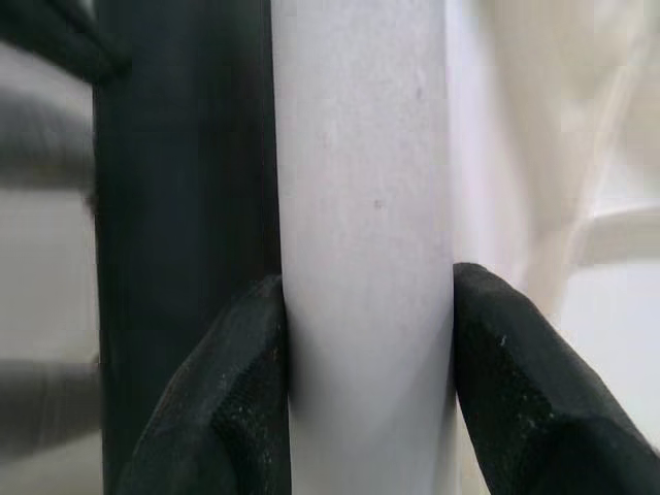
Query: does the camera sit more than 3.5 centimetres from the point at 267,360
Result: yes
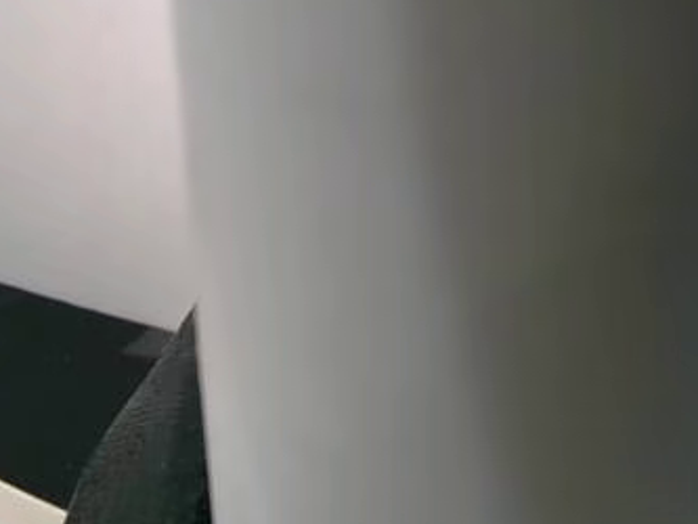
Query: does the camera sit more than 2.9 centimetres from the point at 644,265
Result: yes
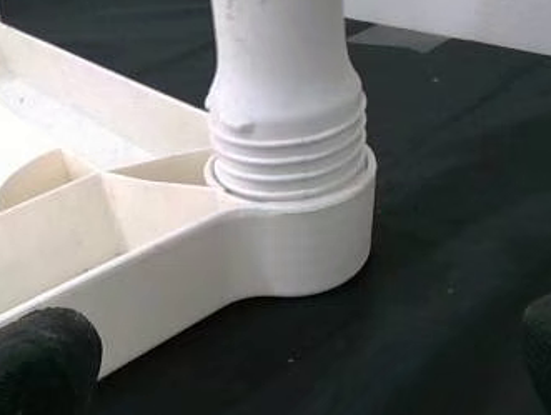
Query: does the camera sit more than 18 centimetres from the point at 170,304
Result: yes
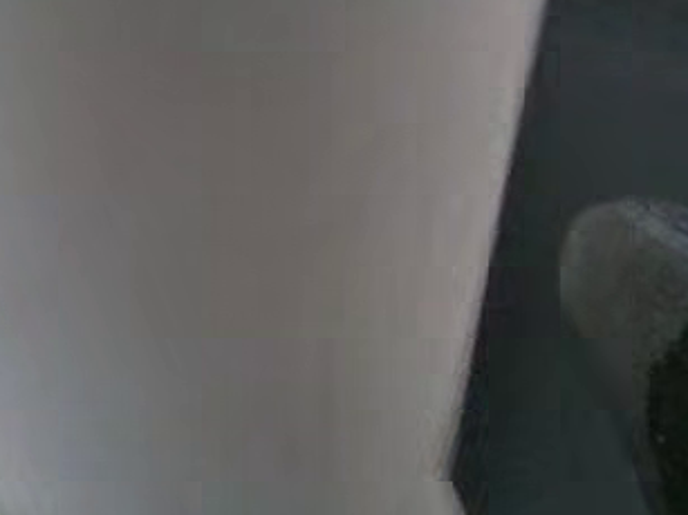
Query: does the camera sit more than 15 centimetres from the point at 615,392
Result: no
